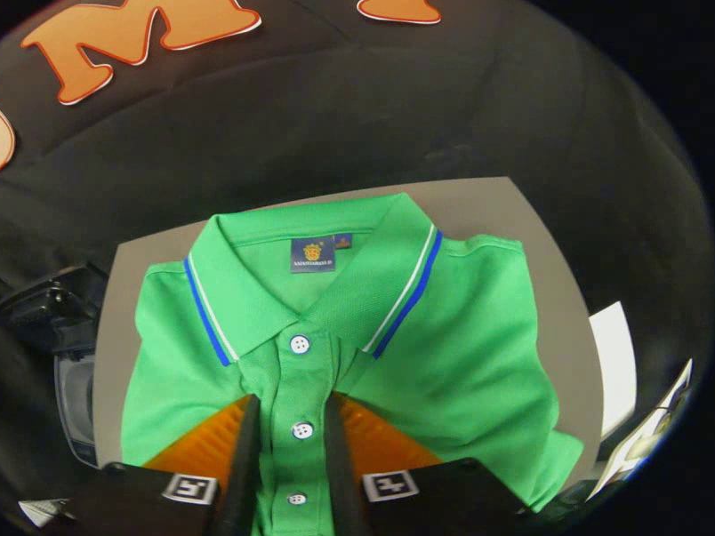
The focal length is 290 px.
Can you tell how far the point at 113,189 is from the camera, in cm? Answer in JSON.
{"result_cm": 47.3}

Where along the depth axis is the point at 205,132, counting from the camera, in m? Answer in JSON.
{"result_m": 0.450}

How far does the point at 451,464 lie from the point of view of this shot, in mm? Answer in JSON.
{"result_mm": 67}

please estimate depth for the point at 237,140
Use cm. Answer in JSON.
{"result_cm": 49.4}

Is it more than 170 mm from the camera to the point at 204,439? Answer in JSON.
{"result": false}

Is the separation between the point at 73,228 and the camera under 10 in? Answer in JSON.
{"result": false}

